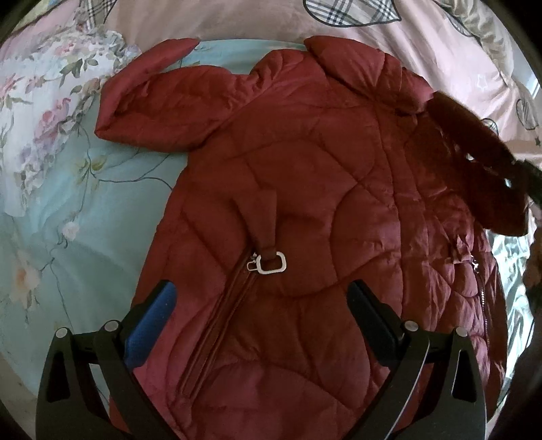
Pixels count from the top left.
Measured in 3D, the distance from the white buckle located at (271, 264) to the spot at pixel (275, 151) is 0.098 metres.
The distance between the lens and the dark red quilted jacket located at (305, 190) is 0.166 metres.
distance from the spot at pixel (226, 331) to the dark red quilted jacket located at (305, 190) is roughly 0.121 metres
Of the spot at pixel (226, 331) and the white buckle located at (271, 264), the one farther from the camera is the white buckle located at (271, 264).
Checking the spot at pixel (275, 151) against the spot at pixel (245, 248), the one with less depth is the spot at pixel (245, 248).
The spot at pixel (172, 325) lies at roughly 0.108 metres from the camera.
Looking through the camera, the spot at pixel (244, 209) is about 0.153 metres away.
